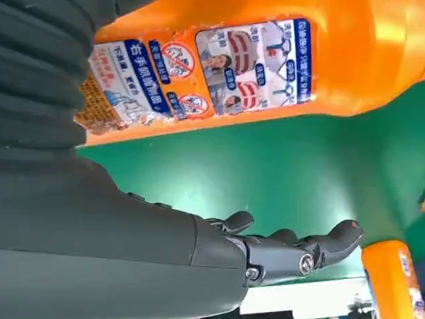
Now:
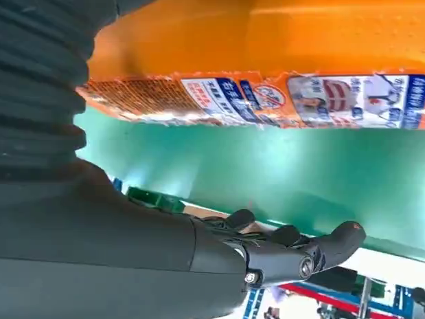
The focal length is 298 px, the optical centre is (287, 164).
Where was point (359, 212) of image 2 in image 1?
hidden
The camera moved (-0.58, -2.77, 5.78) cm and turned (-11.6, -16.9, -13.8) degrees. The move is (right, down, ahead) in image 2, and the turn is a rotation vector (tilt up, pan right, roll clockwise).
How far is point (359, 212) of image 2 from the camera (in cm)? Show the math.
Same point in image 1: hidden, so can't triangulate
Depth ≈ 44.4 cm
